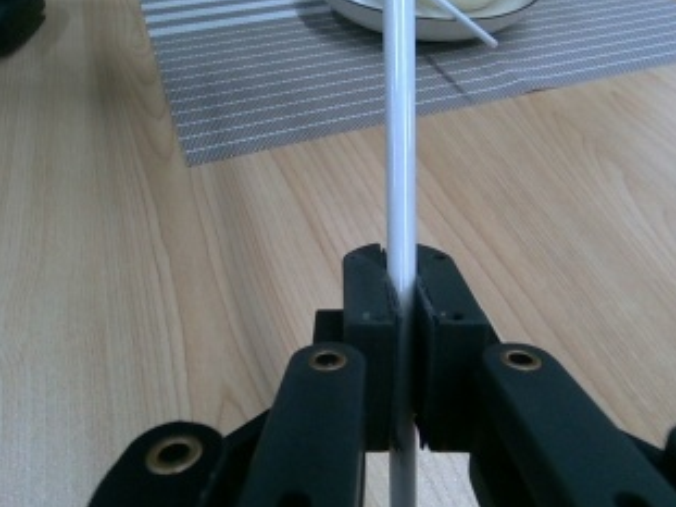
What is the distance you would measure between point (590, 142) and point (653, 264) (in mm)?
92

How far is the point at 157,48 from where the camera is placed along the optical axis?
330 millimetres

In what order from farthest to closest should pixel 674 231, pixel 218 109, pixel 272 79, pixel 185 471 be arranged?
pixel 272 79, pixel 218 109, pixel 674 231, pixel 185 471

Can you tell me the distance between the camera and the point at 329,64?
32.3 cm

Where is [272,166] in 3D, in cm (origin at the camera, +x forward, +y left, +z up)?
(25.4, 3.5, 4.7)

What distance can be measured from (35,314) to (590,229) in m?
0.253

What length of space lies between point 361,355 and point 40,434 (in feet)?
0.479

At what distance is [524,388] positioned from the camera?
0.214 ft

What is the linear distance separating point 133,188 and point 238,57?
13.6 cm

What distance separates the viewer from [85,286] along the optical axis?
20.2cm

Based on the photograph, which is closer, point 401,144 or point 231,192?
point 401,144

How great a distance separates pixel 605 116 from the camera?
0.960 feet

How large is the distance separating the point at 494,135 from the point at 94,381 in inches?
9.39

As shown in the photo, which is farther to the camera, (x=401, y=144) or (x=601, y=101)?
(x=601, y=101)

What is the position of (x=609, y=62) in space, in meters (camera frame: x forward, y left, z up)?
(0.337, -0.198, 0.140)

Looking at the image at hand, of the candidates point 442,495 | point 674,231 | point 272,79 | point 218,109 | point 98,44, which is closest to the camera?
point 442,495

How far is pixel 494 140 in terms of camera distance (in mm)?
274

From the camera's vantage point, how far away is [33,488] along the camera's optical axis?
15.2cm

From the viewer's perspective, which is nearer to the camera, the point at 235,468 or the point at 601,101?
the point at 235,468

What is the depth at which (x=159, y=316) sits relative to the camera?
7.63 inches

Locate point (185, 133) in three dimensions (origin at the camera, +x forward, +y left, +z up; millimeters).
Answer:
(271, 86, 68)

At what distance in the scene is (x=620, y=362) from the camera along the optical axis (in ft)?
0.605
